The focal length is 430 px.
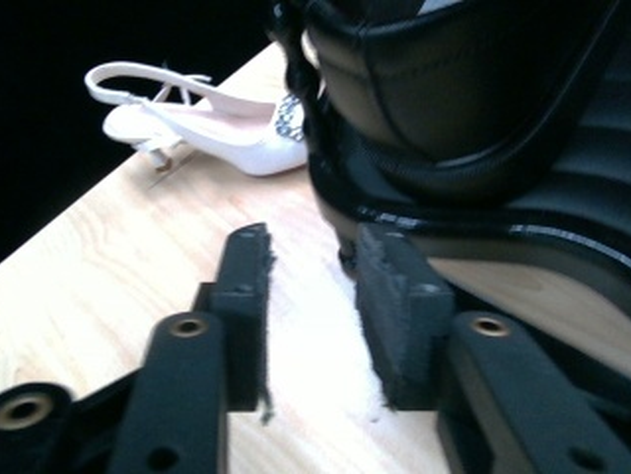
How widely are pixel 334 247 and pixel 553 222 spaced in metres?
0.173

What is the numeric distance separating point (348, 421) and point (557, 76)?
0.634 feet

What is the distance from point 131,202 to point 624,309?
0.394 metres

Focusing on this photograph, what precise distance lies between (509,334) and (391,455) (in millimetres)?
184

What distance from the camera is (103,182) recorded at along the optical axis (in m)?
0.448

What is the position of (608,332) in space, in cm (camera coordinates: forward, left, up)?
(23.8, -15.3, -5.0)

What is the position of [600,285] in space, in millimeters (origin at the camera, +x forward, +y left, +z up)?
(154, -97, -17)

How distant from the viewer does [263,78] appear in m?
0.485

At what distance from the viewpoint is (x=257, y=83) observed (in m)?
0.481

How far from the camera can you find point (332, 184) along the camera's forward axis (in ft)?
0.682

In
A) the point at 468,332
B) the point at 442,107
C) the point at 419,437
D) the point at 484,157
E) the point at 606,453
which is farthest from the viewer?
the point at 419,437

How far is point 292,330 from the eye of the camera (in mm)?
285

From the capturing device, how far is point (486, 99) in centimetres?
13.0

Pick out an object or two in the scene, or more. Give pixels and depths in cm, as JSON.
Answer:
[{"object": "black case", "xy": [501, 119], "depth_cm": 13.9}]

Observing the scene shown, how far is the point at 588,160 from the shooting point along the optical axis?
0.166 meters

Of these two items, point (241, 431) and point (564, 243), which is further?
point (241, 431)

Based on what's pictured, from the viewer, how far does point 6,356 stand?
33.6cm

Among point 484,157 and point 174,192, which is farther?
point 174,192
